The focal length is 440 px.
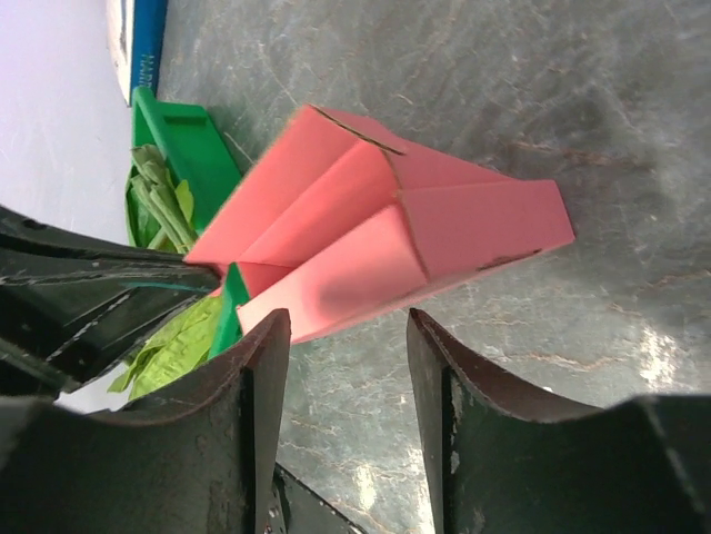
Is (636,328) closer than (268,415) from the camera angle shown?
No

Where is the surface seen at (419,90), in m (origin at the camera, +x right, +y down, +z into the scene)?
(0.031, -0.084, 0.205)

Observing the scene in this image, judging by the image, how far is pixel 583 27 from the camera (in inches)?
5.67

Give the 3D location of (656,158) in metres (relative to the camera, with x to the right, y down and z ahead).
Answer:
(0.095, -0.034, 0.135)

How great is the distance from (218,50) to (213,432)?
1.267 ft

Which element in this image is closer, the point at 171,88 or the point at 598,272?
the point at 598,272

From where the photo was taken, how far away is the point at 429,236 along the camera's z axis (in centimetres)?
11.7

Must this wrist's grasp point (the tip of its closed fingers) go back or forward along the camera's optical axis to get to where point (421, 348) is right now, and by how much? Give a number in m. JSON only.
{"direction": "back", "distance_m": 0.026}

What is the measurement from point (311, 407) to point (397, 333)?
14.6cm

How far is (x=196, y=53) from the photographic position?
1.374 feet

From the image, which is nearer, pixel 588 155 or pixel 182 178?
pixel 588 155

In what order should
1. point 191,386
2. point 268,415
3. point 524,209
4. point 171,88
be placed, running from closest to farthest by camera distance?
point 191,386, point 268,415, point 524,209, point 171,88

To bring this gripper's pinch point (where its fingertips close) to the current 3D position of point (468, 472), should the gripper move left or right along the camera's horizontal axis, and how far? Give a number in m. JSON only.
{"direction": "right", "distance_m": 0.022}

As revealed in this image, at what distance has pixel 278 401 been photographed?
127 millimetres

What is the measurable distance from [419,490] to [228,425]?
225 mm

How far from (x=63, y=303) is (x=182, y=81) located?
0.36 m

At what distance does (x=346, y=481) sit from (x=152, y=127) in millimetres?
325

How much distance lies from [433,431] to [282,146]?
0.283ft

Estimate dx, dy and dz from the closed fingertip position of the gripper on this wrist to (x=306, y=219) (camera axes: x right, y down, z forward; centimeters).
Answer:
(-1.6, -3.6, 1.6)

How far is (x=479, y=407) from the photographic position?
7.1 centimetres

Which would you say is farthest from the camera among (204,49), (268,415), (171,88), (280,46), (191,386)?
(171,88)

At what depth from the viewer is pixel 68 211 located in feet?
2.18

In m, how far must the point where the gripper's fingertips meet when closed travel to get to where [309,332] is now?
0.02

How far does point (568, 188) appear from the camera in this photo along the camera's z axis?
0.519 ft

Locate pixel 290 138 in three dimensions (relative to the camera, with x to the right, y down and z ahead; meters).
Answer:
(-0.018, -0.036, 0.120)

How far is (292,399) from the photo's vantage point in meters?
0.39

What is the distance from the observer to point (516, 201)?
13.5 cm
